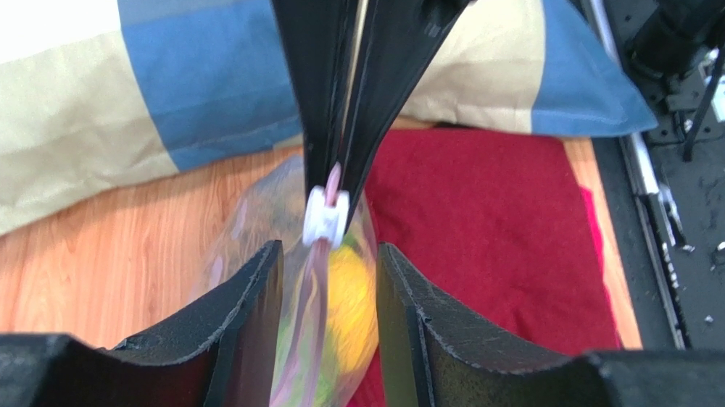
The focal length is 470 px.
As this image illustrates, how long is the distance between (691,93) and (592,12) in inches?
5.33

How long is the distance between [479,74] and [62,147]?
0.370 meters

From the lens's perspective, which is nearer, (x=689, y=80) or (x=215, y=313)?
(x=215, y=313)

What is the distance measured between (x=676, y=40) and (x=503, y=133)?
0.177m

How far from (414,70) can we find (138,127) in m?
0.357

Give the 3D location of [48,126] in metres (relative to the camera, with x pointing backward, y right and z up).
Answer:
(-0.373, -0.263, 0.064)

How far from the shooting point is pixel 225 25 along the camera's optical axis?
373mm

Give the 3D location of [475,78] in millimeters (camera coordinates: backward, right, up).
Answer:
(-426, 101, 112)

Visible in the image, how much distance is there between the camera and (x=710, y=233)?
451 mm

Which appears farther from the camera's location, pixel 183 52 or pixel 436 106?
pixel 436 106

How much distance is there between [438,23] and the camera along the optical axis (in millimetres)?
100

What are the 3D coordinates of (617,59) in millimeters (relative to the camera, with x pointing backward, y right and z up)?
(-511, 269, 153)

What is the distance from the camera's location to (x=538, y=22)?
1.347 feet

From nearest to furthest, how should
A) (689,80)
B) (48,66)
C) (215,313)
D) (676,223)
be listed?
(215,313) < (48,66) < (676,223) < (689,80)

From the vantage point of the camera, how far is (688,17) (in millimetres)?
409

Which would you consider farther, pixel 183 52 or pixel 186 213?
pixel 186 213

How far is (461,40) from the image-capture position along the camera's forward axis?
40.7cm

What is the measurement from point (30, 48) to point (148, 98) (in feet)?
0.333

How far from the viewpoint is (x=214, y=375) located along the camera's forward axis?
0.215 feet

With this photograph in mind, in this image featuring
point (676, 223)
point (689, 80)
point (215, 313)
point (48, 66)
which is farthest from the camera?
point (689, 80)

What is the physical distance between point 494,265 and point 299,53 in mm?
341

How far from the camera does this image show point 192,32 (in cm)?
37.0

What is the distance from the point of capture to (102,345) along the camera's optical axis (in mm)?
432
